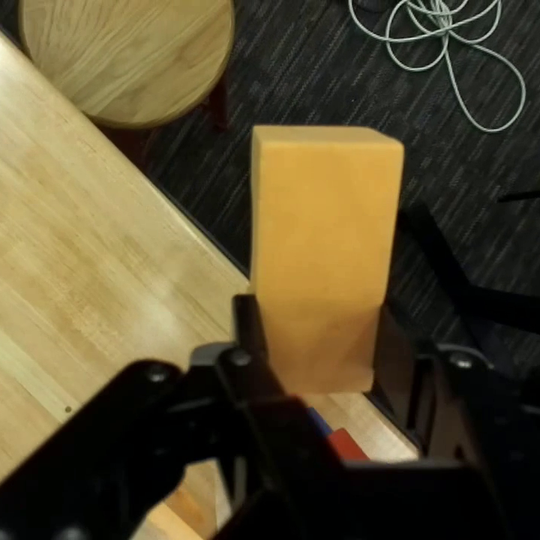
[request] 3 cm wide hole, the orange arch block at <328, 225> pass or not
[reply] no
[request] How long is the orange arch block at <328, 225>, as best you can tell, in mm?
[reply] 81 mm
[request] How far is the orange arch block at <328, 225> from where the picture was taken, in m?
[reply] 0.154 m
